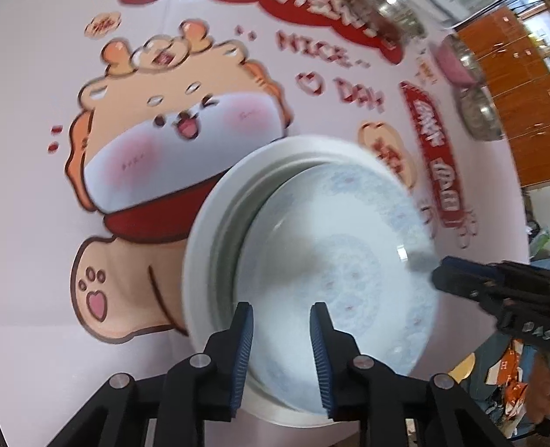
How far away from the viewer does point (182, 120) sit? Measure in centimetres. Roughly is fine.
Approximately 18 cm.
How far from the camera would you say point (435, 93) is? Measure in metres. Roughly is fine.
Approximately 0.35 m.
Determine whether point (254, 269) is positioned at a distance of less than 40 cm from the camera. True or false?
True.
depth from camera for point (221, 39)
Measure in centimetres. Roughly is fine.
Approximately 21 cm.
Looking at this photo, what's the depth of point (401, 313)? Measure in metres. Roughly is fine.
Approximately 0.20 m.
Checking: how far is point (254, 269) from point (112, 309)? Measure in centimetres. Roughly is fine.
Approximately 9 cm.
